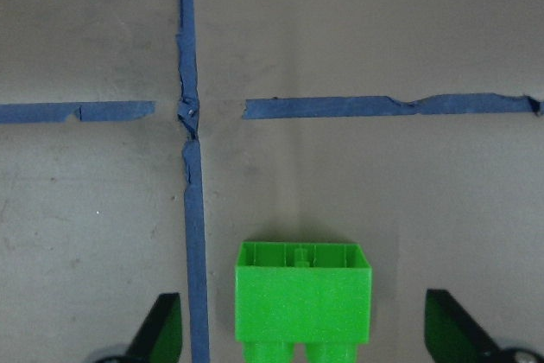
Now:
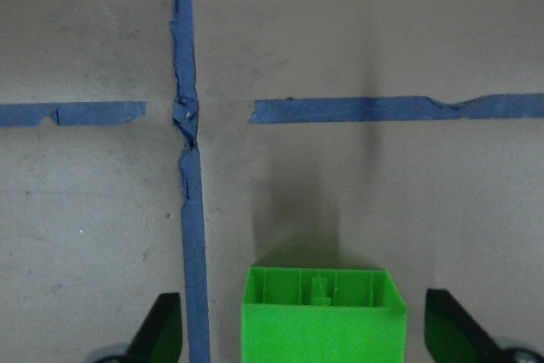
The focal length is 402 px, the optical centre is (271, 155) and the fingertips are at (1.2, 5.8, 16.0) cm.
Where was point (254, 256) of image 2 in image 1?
[245, 233]
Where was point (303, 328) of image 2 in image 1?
[286, 286]
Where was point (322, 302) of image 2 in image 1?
[302, 265]
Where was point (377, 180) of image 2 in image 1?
[349, 166]
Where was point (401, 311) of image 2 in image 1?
[366, 271]
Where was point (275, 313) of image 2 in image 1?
[263, 274]
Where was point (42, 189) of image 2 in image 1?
[66, 176]
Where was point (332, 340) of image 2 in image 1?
[310, 297]
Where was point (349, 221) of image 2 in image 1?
[325, 202]
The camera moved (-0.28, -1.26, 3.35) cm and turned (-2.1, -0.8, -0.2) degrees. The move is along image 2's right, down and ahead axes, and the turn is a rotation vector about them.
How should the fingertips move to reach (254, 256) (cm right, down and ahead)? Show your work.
Match in image 1: (245, 233)
Lens distortion: small
With the camera's turn undone = (245, 233) rotated by (2.1, 0.8, 0.2) degrees = (251, 218)
Disparity in y = 218 - 256 = -38 px
Pixels from centre = 218 - 155 = 63 px
Depth = (focal length · move down - pixels from centre · move ahead) / disparity = (402 · (-1.26) - 63 · 3.35) / (-38) = (-506.52 - 211.05) / (-38) = -717.57 / (-38) = 18.9 cm
Right of the camera = (x - centre x) · depth / focal length = (254 - 271) · 18.9 / 402 = -0.8 cm
Down from the camera = (y - centre y) · depth / focal length = (256 - 155) · 18.9 / 402 = 4.7 cm
From the fingertips = (right, down, depth) - fingertips = (-0.8, 4.7, 18.9) - (1.2, 5.8, 16.0) = (-2.0, -1.1, 2.9) cm
Would closing now pinch that exact spot? no
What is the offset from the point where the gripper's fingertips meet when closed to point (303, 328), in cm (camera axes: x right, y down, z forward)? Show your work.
Match in image 1: (286, 286)
Lens distortion: small
With the camera's turn undone = (286, 286) rotated by (2.1, 0.8, 0.2) degrees = (291, 270)
Disparity in y = 270 - 328 = -58 px
Pixels from centre = 270 - 155 = 115 px
Depth = (focal length · move down - pixels from centre · move ahead) / disparity = (402 · (-1.26) - 115 · 3.35) / (-58) = (-506.52 - 385.25) / (-58) = -891.77 / (-58) = 15.4 cm
Right of the camera = (x - centre x) · depth / focal length = (303 - 271) · 15.4 / 402 = 1.2 cm
Down from the camera = (y - centre y) · depth / focal length = (328 - 155) · 15.4 / 402 = 6.6 cm
From the fingertips = (right, down, depth) - fingertips = (1.2, 6.6, 15.4) - (1.2, 5.8, 16.0) = (0.0, 0.8, -0.6) cm
Would closing now pinch that exact spot? yes
